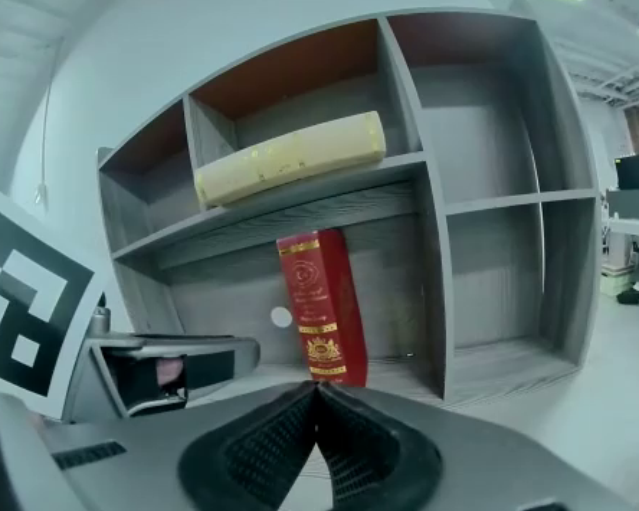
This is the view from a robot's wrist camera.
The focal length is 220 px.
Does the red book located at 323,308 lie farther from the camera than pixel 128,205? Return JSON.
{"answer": false}
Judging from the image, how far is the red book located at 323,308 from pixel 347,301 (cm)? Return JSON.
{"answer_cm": 8.7}
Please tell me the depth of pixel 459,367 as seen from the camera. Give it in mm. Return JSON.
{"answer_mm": 307}
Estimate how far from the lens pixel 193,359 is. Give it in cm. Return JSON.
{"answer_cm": 10.1}
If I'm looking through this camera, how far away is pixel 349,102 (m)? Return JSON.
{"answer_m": 0.345}
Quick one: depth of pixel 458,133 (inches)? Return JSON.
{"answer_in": 12.2}
